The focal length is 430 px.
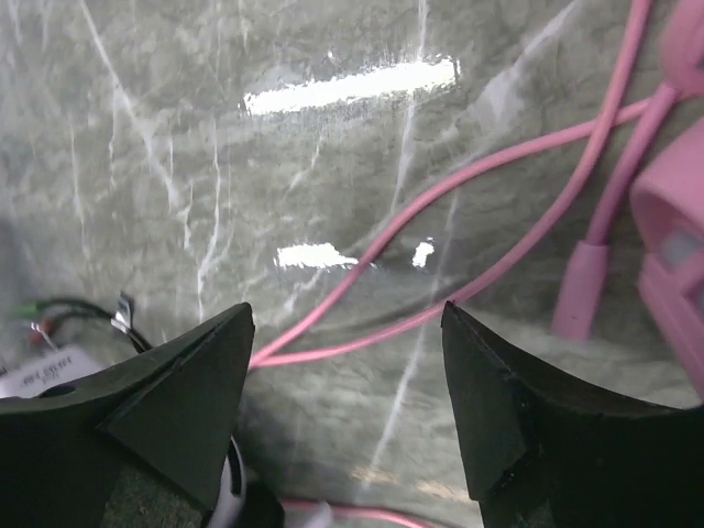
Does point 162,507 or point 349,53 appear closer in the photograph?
point 162,507

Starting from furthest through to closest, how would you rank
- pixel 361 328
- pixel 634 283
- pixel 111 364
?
pixel 111 364, pixel 361 328, pixel 634 283

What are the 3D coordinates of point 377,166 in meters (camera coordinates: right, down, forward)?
(0.006, -0.033, 0.151)

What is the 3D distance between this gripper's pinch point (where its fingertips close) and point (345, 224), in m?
0.036

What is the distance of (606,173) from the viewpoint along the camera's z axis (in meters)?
0.124

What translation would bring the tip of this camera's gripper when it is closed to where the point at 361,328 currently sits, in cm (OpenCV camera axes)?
(0.6, 0.9, 3.1)

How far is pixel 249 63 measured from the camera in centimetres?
15.5

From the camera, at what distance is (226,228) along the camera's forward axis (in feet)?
0.618

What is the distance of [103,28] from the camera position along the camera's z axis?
173mm

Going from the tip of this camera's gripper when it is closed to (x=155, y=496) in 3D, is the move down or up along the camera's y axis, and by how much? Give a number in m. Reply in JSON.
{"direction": "down", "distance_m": 0.026}

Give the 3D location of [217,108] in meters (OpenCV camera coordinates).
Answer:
(-0.055, -0.059, 0.167)

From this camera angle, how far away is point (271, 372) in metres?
0.212

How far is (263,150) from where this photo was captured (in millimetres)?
166

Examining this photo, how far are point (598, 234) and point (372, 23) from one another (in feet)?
0.311

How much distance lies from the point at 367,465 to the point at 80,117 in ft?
0.698

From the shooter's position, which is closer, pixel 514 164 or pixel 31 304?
pixel 514 164

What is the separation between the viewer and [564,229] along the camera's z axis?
0.135m

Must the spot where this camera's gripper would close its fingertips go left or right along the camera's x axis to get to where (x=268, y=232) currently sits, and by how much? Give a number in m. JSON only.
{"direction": "left", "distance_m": 0.033}

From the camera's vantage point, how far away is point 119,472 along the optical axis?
0.069 metres

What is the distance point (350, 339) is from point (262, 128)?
92mm

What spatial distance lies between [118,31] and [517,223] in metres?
0.171

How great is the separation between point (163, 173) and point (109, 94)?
0.040 m

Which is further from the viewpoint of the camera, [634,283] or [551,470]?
[634,283]

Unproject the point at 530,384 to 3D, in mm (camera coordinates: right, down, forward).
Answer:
(32, 23, 80)

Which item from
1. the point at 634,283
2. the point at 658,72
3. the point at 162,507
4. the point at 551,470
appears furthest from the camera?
the point at 634,283

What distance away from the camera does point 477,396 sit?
3.96 inches

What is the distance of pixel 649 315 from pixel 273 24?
0.510ft
